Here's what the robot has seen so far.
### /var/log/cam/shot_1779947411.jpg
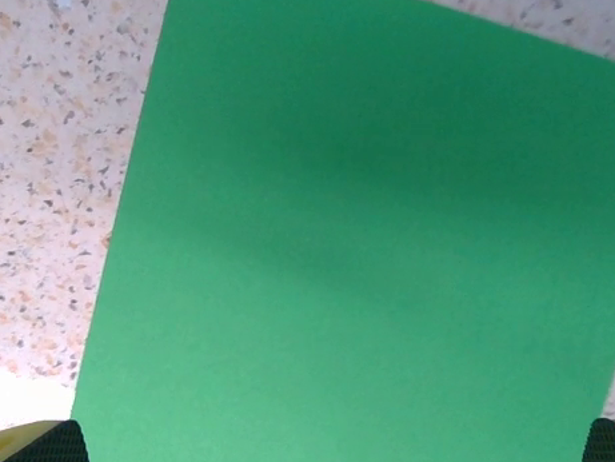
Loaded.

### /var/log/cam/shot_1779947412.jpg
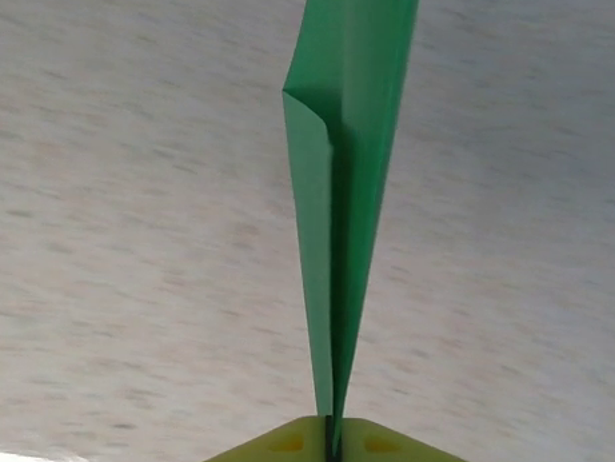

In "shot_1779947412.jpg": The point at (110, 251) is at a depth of 0.250 m.
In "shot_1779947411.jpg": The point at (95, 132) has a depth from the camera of 0.178 m.
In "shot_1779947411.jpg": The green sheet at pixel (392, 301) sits 0.185 m from the camera.
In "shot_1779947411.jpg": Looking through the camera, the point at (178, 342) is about 0.183 m away.
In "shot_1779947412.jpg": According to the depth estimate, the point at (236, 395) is 0.253 m from the camera.
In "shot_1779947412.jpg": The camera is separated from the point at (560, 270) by 0.273 m.
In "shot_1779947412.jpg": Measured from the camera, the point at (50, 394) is 0.245 m away.
